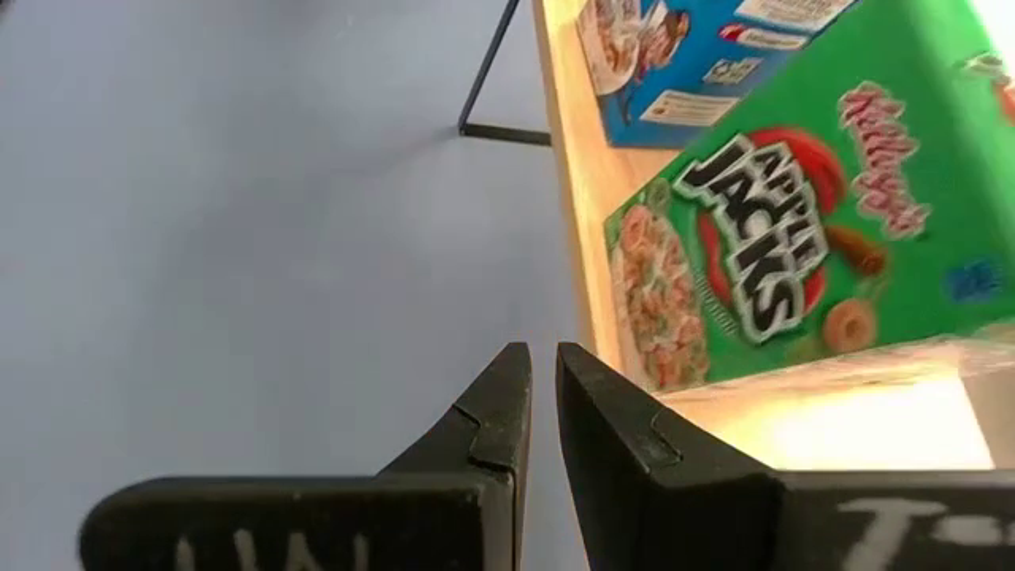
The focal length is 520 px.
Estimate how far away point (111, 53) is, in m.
0.319
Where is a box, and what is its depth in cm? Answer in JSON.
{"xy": [809, 246], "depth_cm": 11.7}
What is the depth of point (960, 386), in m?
0.249
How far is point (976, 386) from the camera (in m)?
0.251
